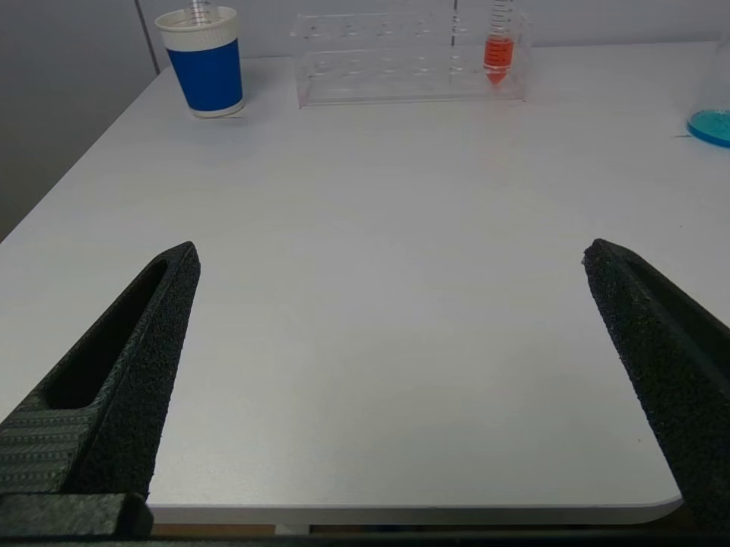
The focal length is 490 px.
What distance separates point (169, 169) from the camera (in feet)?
1.46

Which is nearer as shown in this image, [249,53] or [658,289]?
[658,289]

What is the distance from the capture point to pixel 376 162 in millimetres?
434

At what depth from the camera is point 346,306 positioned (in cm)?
30.3

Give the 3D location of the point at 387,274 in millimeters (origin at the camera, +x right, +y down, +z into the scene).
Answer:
(15, 1, 323)

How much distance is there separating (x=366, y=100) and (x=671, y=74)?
35.5cm

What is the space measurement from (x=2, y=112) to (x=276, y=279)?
730mm

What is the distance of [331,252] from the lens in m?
0.34

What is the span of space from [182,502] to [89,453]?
172 millimetres

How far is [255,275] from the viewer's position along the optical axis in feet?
1.07

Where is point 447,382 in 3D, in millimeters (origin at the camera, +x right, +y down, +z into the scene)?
(43, 57, 259)

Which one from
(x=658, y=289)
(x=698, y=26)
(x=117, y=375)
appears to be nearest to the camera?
(x=117, y=375)

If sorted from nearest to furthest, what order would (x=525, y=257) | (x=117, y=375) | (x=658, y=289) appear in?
1. (x=117, y=375)
2. (x=658, y=289)
3. (x=525, y=257)

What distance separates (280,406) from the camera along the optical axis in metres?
0.25

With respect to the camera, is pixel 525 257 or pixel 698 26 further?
pixel 698 26

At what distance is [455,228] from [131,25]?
1.901 feet

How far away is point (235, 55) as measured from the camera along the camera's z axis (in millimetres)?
495

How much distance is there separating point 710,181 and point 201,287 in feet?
1.29

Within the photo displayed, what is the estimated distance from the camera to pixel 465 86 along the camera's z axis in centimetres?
53.2

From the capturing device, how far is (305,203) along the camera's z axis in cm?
39.0

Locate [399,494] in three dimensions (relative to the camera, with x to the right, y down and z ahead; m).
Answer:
(0.015, 0.097, 0.216)

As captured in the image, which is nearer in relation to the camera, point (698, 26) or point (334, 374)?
point (334, 374)

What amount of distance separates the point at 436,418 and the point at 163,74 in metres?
0.60
